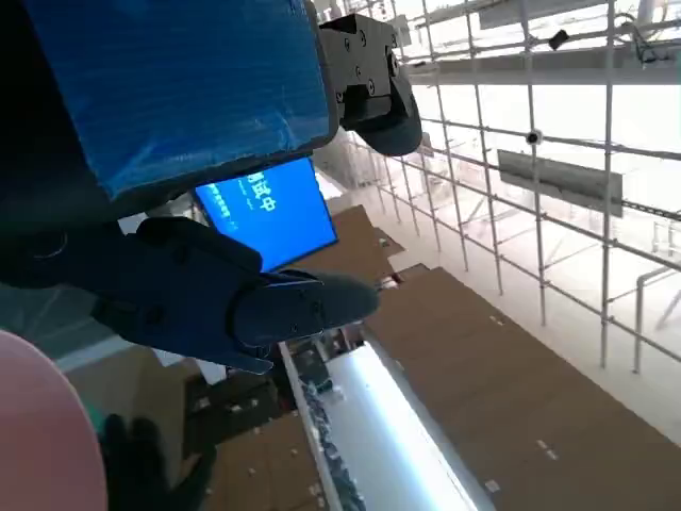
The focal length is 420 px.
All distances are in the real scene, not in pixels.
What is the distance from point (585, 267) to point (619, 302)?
0.33 m

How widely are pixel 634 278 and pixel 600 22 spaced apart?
61.75 inches

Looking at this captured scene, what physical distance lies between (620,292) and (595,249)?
13.05 inches

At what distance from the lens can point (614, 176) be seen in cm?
260.6

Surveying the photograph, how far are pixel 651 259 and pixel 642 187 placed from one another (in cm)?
44.7

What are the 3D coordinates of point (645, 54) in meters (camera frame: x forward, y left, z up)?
(2.064, -1.528, 1.015)

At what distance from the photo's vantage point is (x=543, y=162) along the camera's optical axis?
10.133 feet

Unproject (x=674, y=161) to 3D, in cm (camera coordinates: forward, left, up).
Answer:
(224.6, -182.1, 52.7)

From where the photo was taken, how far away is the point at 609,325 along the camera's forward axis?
2.93 meters

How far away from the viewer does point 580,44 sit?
240.4 cm

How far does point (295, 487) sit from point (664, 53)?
2845mm

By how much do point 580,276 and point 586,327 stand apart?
0.38 m

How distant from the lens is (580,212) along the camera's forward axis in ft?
9.71

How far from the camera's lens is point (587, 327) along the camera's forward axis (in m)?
3.03

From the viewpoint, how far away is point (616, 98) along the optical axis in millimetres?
2401

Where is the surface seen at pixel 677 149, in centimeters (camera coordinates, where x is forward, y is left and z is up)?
(220.1, -180.1, 57.9)

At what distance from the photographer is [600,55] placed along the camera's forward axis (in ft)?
7.56

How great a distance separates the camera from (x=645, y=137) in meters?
2.33
